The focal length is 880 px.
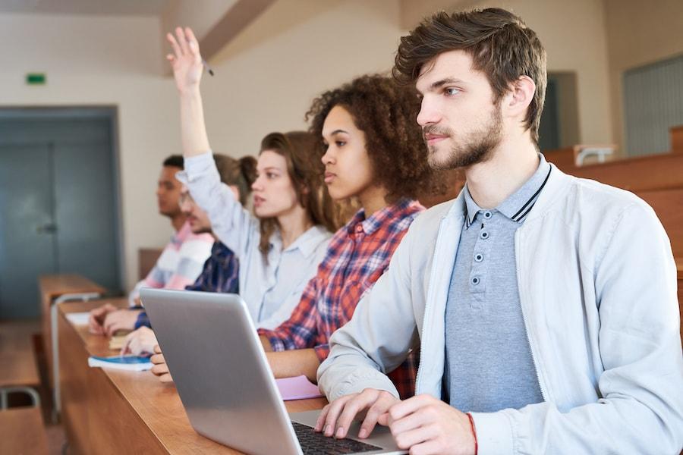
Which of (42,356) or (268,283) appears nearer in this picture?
(268,283)

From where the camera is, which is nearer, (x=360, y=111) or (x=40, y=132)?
(x=360, y=111)

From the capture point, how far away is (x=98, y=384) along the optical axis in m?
2.31

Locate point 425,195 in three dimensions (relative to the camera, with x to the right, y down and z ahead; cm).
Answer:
(21, -8, 219)

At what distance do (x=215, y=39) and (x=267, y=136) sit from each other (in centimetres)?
408

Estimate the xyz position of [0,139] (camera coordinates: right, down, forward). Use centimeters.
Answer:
(-414, -106, 1062)

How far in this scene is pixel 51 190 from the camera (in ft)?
35.6

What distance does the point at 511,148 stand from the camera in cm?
143

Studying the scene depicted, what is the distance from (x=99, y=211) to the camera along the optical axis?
10922 mm

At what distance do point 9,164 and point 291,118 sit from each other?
4.32 m

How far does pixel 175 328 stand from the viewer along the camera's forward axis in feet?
4.31

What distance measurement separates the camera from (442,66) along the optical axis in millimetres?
1447

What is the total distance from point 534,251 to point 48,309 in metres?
4.72

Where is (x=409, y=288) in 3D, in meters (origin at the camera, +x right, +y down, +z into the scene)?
(0.12, 0.11, 1.59)

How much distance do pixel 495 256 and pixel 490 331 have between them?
0.12 meters

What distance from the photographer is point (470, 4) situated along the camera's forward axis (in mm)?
6781

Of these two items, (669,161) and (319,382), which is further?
(669,161)

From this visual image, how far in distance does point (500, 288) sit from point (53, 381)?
4.51 metres

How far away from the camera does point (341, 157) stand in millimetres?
2225

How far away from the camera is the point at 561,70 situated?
346 inches

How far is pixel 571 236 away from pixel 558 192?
100 mm

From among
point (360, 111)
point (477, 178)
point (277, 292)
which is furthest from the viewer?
point (277, 292)

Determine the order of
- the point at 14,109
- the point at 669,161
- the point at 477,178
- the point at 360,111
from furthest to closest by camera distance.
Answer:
the point at 14,109
the point at 669,161
the point at 360,111
the point at 477,178
